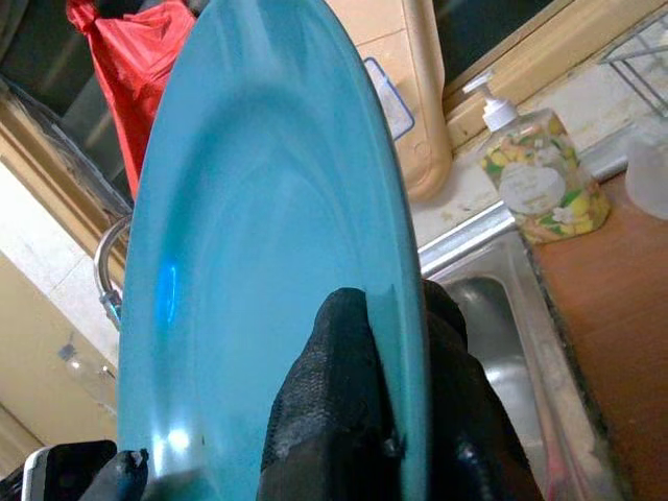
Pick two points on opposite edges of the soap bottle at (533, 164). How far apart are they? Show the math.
Real size: about 17.6 cm
Edges: (480, 75), (575, 235)
Size in the image = sqrt((575 - 480)^2 + (235 - 75)^2) = 186 px
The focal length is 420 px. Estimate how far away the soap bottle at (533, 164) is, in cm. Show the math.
Distance from the camera = focal length * real size / size in the image = 420 * 17.6 / 186 = 39.7 cm
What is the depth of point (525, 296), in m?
0.38
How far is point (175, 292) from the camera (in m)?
0.22
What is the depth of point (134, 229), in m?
0.22
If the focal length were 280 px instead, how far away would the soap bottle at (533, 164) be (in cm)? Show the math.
Distance from the camera = focal length * real size / size in the image = 280 * 17.6 / 186 = 26.5 cm
